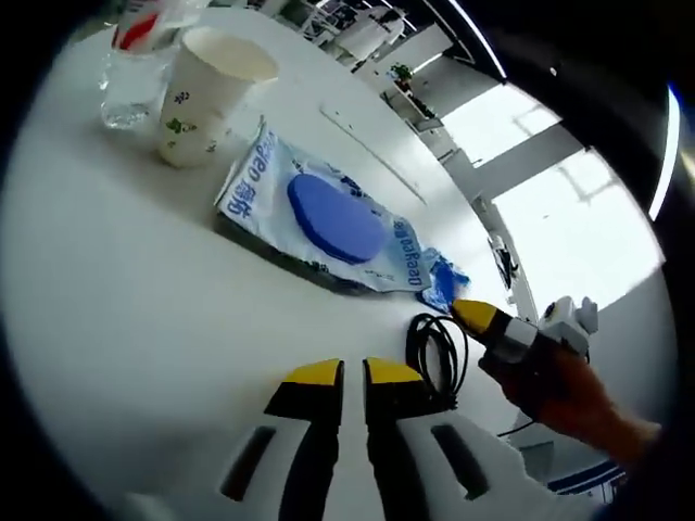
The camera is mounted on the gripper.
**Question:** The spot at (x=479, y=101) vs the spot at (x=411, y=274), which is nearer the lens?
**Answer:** the spot at (x=411, y=274)

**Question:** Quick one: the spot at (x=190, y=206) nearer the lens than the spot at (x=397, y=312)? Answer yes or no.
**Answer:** yes

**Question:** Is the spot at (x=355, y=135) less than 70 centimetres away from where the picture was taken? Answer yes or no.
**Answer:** yes

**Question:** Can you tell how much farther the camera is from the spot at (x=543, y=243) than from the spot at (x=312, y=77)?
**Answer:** ~149.0 centimetres

